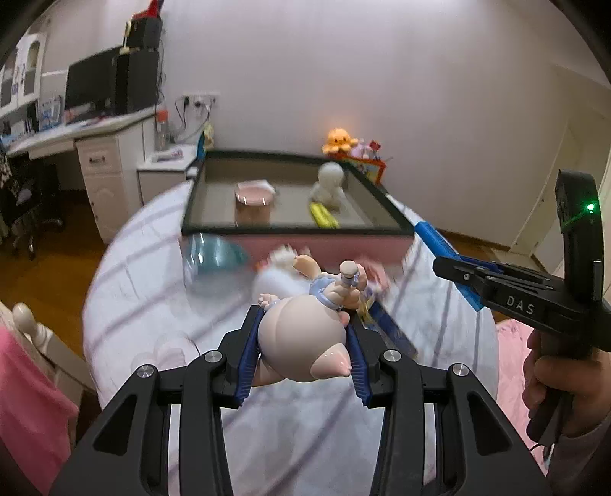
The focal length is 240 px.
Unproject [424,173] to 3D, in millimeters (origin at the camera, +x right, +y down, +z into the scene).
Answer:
(961, -598, 1570)

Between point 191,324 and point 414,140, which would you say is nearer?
point 191,324

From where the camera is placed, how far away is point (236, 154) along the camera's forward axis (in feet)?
1.245

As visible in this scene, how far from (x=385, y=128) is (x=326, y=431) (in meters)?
1.633

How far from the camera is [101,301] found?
17.0 cm

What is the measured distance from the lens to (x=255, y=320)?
0.329ft

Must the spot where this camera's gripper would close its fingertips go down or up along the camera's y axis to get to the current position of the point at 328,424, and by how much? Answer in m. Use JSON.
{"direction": "down", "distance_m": 0.096}

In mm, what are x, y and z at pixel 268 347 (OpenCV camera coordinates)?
(-13, 38, 87)

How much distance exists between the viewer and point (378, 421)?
146mm

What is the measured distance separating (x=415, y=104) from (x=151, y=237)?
168.1 centimetres

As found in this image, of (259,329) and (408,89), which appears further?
(408,89)

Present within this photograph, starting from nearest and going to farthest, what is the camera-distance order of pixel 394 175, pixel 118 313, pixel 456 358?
pixel 118 313 → pixel 456 358 → pixel 394 175

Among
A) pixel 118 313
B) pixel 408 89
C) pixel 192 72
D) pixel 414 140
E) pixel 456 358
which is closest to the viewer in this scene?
pixel 118 313

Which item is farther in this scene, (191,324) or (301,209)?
(301,209)

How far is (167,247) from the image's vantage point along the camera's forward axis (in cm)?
24.8

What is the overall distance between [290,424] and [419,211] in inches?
78.77

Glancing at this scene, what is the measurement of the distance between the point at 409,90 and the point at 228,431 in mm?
1751

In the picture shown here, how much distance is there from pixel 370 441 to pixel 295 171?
0.424 metres

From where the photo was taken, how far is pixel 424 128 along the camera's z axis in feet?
4.386

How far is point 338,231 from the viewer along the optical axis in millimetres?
247

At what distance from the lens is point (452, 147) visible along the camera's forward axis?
4.647 ft

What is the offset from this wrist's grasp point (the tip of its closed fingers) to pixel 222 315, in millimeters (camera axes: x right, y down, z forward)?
(-70, 24, 70)

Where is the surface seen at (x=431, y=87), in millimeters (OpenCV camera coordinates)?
(900, -1118, 1129)

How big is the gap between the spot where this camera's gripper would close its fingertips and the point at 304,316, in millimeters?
40

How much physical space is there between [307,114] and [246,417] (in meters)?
1.482

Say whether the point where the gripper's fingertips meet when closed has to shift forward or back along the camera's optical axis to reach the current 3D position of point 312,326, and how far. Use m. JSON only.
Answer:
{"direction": "back", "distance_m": 0.042}

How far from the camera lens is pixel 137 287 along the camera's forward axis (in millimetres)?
196
